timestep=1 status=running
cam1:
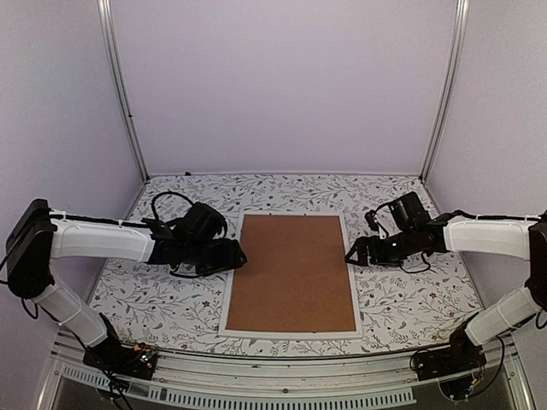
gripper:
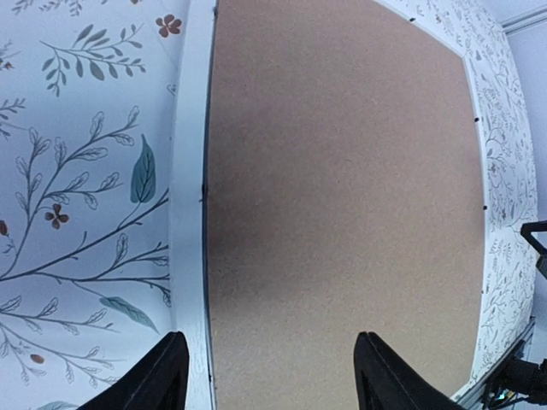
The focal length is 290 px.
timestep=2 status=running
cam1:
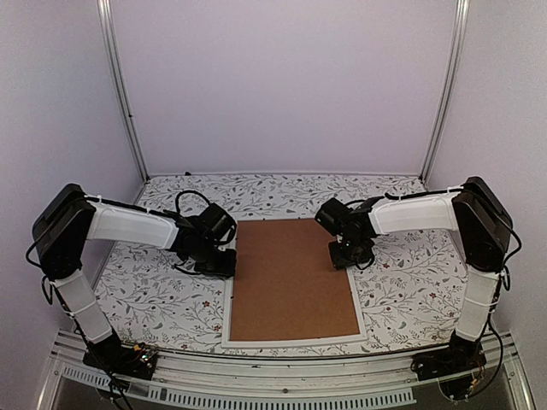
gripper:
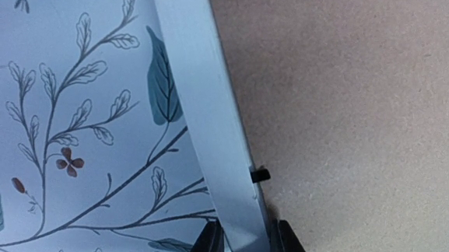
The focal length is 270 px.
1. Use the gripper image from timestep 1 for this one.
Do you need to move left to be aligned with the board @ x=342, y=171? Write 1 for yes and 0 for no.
0
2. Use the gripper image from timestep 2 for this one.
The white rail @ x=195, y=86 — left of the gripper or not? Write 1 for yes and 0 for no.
1
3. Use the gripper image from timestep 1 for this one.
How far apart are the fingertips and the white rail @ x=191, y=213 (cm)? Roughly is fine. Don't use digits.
Eight centimetres
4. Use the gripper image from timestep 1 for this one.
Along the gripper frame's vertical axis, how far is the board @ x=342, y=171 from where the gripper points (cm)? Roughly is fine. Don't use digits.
Three centimetres up
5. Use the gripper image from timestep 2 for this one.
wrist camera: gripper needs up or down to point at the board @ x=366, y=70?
Up
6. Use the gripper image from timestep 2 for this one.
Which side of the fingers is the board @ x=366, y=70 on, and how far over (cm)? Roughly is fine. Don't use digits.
Five centimetres right
